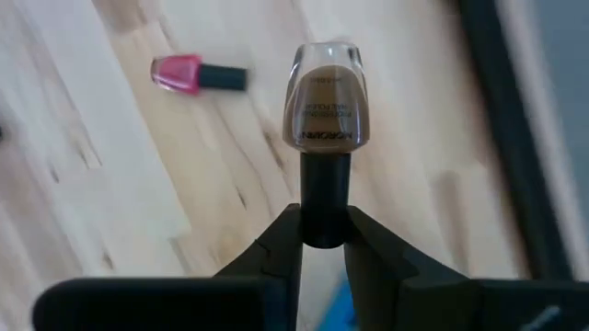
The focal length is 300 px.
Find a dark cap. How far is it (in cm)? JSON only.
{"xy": [217, 77], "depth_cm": 20.0}
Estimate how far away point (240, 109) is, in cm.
21.9
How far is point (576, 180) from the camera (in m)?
0.220
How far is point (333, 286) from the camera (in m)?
0.233
